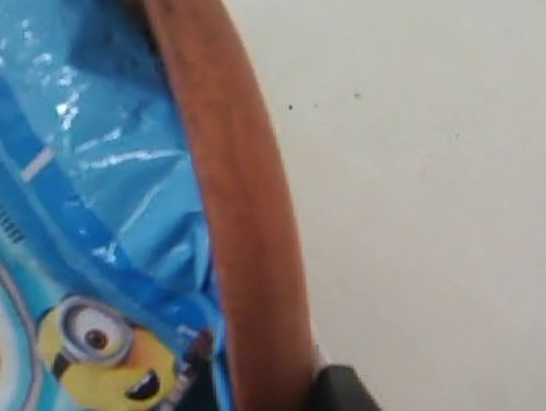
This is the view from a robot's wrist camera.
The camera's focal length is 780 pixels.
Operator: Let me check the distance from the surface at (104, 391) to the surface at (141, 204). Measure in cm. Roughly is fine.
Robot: I'd say 3 centimetres.
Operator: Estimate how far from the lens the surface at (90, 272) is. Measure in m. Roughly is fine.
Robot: It's roughly 0.11 metres from the lens.
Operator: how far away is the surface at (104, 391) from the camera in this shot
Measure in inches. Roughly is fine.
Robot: Roughly 5 inches.
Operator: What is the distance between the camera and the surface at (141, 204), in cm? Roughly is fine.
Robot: Roughly 11 centimetres.
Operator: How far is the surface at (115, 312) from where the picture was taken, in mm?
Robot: Looks like 115 millimetres.
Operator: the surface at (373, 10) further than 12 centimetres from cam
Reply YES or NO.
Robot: YES
